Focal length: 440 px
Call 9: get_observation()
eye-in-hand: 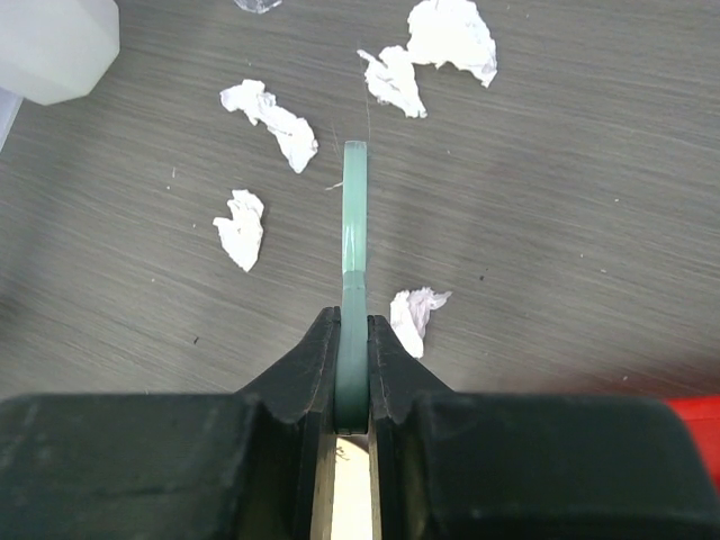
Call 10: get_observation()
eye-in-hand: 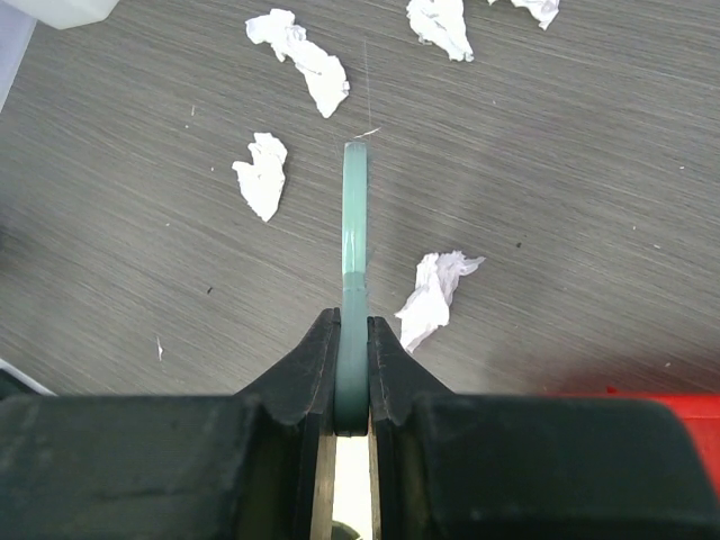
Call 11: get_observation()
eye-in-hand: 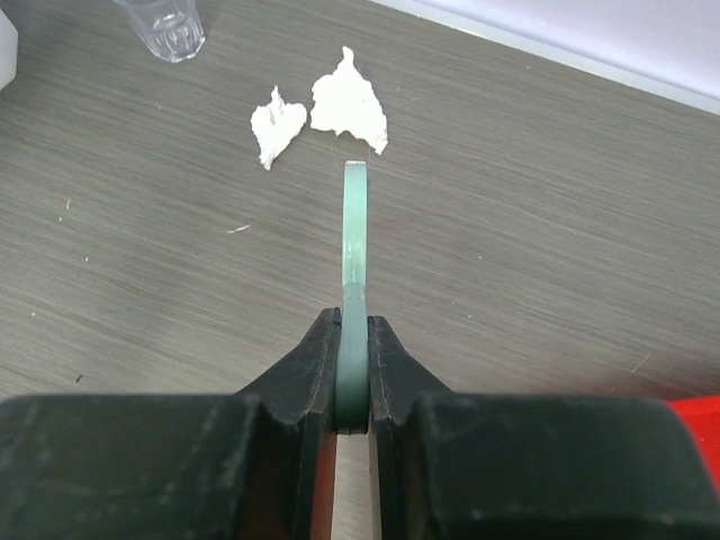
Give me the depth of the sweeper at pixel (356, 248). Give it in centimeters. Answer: 13.0 cm.
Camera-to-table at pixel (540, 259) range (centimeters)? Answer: 46.1 cm.
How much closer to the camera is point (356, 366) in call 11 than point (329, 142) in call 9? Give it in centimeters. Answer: 34.1 cm.
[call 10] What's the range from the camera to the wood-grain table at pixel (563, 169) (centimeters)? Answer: 35.8 cm.
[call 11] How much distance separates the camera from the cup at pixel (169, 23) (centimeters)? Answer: 46.0 cm.
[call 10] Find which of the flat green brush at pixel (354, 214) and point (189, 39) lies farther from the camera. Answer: Point (189, 39).
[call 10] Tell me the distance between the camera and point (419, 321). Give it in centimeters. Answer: 36.5 cm.
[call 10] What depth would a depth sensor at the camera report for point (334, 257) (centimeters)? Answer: 39.9 cm.
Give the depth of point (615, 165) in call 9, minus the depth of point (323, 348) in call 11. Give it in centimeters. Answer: 27.9 cm.
